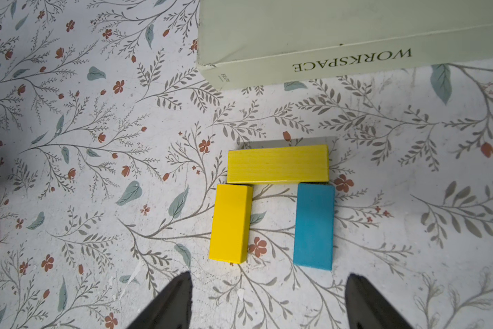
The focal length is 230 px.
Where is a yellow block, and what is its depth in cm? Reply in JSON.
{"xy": [292, 164], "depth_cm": 19.9}
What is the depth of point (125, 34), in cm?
29.9
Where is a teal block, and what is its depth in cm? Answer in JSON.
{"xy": [315, 209], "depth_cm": 18.7}
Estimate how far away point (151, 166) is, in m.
0.250
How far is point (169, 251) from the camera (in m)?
0.225
